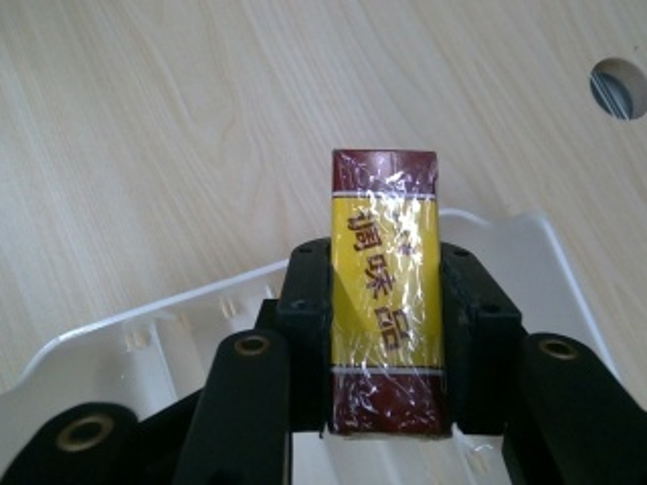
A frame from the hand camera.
Q: what depth is pixel 174,160 at
A: 26.7 centimeters
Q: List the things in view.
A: A black gripper, a small yellow and dark red box in clear wrap, a white plastic tray, and a light wood-grain surface with a round hole.
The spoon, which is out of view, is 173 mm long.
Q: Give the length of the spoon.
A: 173 mm
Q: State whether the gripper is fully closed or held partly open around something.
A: Partly open, around an object
Q: Nearer to camera: pixel 393,334, or pixel 243,289?
A: pixel 393,334
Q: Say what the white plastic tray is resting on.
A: A wood-grain surface
Q: Let me know the depth of the box seen at 387,294.
A: 8.9 centimeters
Q: Could you estimate how far pixel 136,114 is from the camera?
A: 27.0 centimeters
